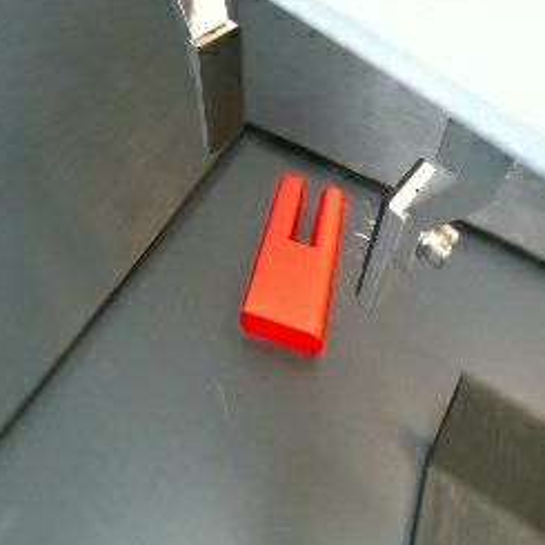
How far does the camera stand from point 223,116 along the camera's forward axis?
161 mm

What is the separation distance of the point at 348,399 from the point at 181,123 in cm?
19.7

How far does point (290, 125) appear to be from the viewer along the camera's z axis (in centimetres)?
30.6

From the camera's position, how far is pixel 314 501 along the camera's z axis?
0.594 ft

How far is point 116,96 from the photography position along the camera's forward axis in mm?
238

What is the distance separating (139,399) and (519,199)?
282 millimetres

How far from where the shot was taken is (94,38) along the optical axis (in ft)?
0.756

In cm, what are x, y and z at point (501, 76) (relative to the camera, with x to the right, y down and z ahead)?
(4.1, -2.6, 6.2)

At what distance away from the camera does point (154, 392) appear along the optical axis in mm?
205

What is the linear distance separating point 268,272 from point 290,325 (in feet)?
0.107

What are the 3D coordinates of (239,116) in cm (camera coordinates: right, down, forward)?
(-1.6, -5.7, 16.9)

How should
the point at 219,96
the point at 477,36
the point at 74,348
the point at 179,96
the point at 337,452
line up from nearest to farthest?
1. the point at 477,36
2. the point at 219,96
3. the point at 337,452
4. the point at 74,348
5. the point at 179,96

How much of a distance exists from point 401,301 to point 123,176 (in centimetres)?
20.3

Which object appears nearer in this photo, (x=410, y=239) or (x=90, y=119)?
(x=410, y=239)

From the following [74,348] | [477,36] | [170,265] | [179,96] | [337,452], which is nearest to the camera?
[477,36]

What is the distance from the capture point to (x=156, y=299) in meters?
0.237

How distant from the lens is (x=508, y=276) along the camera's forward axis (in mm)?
257

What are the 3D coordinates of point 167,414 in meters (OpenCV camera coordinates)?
(-0.060, 0.062, 0.199)

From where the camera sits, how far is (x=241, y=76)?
0.161m

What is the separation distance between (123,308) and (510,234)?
11.02 inches

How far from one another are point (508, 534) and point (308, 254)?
0.502 feet

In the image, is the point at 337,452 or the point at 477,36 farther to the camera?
the point at 337,452

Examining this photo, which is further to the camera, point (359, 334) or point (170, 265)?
point (170, 265)
